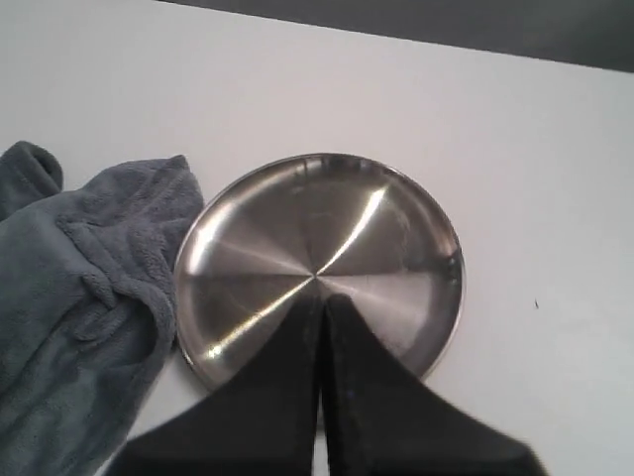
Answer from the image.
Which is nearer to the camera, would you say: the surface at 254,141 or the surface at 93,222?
surface at 93,222

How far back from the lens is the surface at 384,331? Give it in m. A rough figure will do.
0.42

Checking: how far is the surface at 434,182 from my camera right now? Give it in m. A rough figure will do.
0.49

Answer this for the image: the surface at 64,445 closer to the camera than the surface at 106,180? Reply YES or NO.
YES

